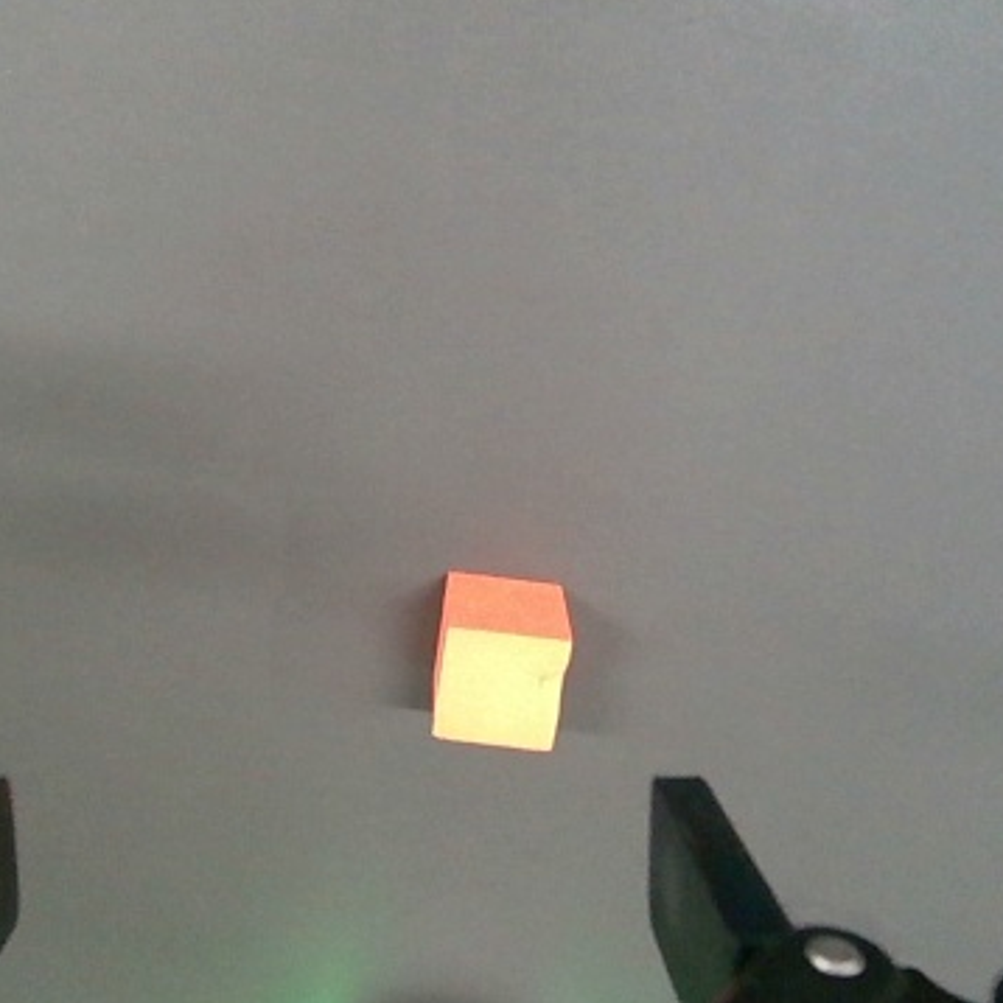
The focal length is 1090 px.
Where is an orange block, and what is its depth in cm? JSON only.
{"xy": [502, 637], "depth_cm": 51.9}
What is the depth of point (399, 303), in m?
0.53
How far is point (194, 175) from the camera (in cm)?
51.7
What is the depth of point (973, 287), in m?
0.51
